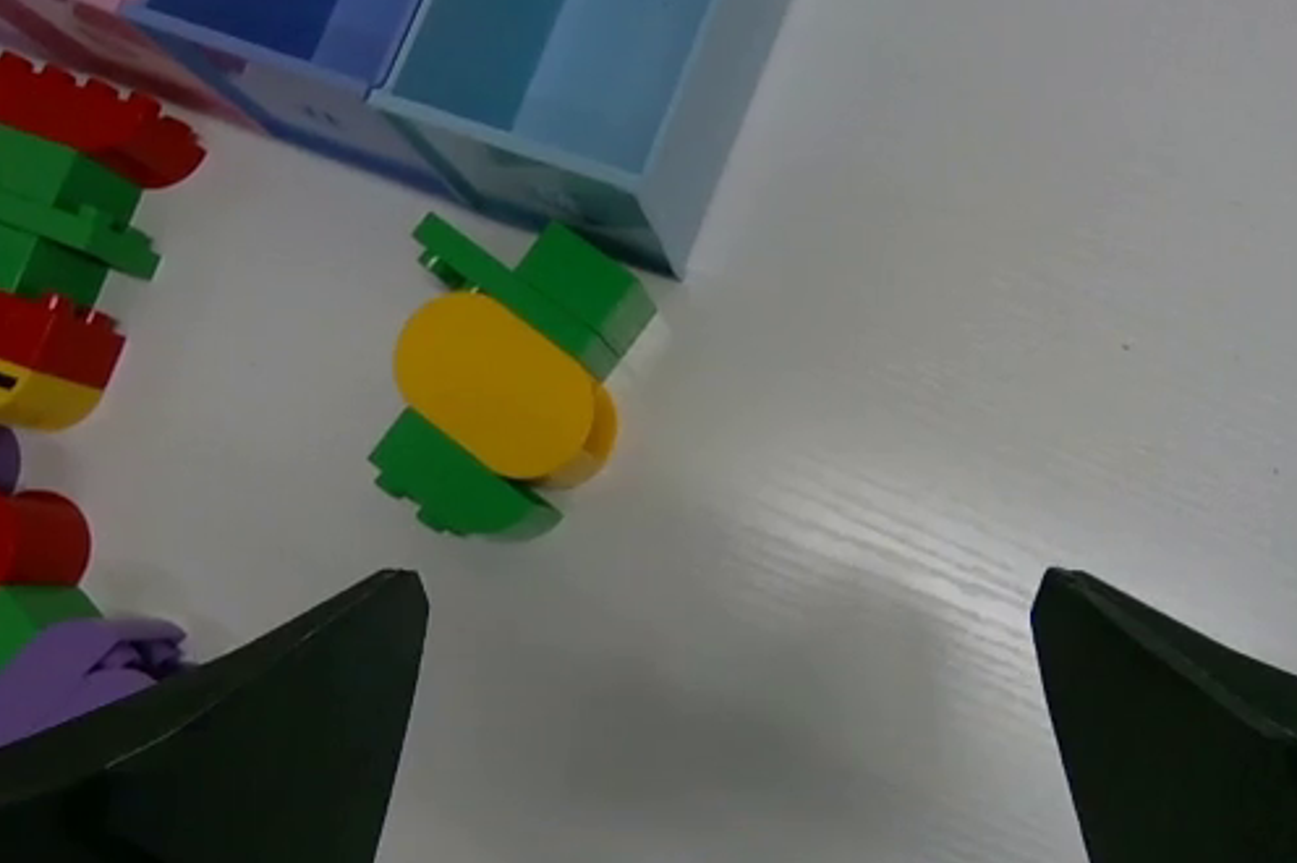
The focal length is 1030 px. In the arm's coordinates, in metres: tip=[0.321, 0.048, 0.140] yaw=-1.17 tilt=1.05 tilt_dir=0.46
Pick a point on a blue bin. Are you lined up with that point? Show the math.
Blue bin: at (573, 79)
Going straight down, the gripper lands at: (784, 623)
Error right in the image ≈ -0.065 m
Error up in the image ≈ 0.171 m
Image right, in the arm's axes = (cos(yaw), sin(yaw)) = (cos(-1.17), sin(-1.17)) = (0.390, -0.921)
Image up, in the arm's axes = (-sin(yaw), cos(yaw)) = (0.921, 0.390)
Move = error right * image right + error up * image up = -0.065 * (0.390, -0.921) + 0.171 * (0.921, 0.390) = (0.132, 0.127) m
Goal = tip + move = (0.321, 0.048) + (0.132, 0.127) = (0.453, 0.175) m
Distance to move = sqrt(0.132^2 + 0.127^2) = 0.183 m
Lined up (within 0.02 m)? 0.183 >= 0.02, so no
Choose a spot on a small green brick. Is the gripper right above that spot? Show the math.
Small green brick: at (14, 615)
Going straight down, the gripper lands at: (784, 623)
Error right in the image ≈ -0.217 m
Error up in the image ≈ 0.002 m
Image right, in the arm's axes = (cos(yaw), sin(yaw)) = (cos(-1.17), sin(-1.17)) = (0.390, -0.921)
Image up, in the arm's axes = (-sin(yaw), cos(yaw)) = (0.921, 0.390)
Move = error right * image right + error up * image up = -0.217 * (0.390, -0.921) + 0.002 * (0.921, 0.390) = (-0.083, 0.201) m
Goal = tip + move = (0.321, 0.048) + (-0.083, 0.201) = (0.238, 0.249) m
Distance to move = sqrt((-0.083)^2 + 0.201^2) = 0.217 m
Lined up (within 0.02 m)? 0.217 >= 0.02, so no
